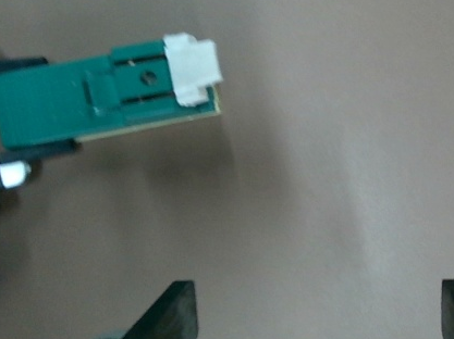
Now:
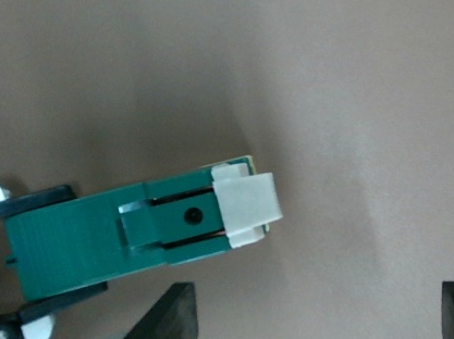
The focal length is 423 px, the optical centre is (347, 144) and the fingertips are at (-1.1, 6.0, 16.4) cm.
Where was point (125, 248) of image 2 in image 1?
[90, 107]
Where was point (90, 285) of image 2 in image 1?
[59, 139]
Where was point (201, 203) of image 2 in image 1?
[155, 68]
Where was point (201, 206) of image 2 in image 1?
[155, 70]
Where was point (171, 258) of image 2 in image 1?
[128, 117]
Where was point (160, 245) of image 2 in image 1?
[120, 104]
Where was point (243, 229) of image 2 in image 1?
[188, 88]
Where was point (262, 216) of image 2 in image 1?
[205, 75]
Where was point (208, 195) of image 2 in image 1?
[161, 61]
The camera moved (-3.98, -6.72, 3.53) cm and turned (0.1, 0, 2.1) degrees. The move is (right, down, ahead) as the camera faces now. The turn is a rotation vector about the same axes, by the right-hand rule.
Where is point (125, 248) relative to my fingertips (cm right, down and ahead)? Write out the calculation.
Same point in image 1: (90, 107)
Lens distortion: small
Corrected for the turn = (90, 107) rotated by (-0.1, 0, -2.1) degrees = (89, 117)
Disparity in y = 117 - 248 = -131 px
Pixels from centre = 117 - 144 = -27 px
Depth = (focal length * move down - pixels from centre * move ahead) / disparity = (423 * (-6.72) - (-27) * 3.53) / (-131) = (-2842.56 - (-95.31)) / (-131) = -2747.25 / (-131) = 21.0 cm
Right of the camera ~ -11.2 cm
Down from the camera ~ 5.3 cm
Offset = (right, down, depth) - fingertips = (-11.2, 5.3, 21.0) - (-1.1, 6.0, 16.4) = (-10.1, -0.7, 4.6) cm
If I closed now, would that point be between the fingertips? no
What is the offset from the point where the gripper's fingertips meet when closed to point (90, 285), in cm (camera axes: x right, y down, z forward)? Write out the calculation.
Same point in image 1: (59, 139)
Lens distortion: small
Corrected for the turn = (59, 139) rotated by (-0.1, 0, -2.1) degrees = (59, 150)
Disparity in y = 150 - 285 = -135 px
Pixels from centre = 150 - 144 = 6 px
Depth = (focal length * move down - pixels from centre * move ahead) / disparity = (423 * (-6.72) - 6 * 3.53) / (-135) = (-2842.56 - 21.18) / (-135) = -2863.74 / (-135) = 21.2 cm
Right of the camera ~ -13.1 cm
Down from the camera ~ 7.2 cm
Offset = (right, down, depth) - fingertips = (-13.1, 7.2, 21.2) - (-1.1, 6.0, 16.4) = (-12.0, 1.2, 4.8) cm
If I closed now, would that point be between the fingertips? no
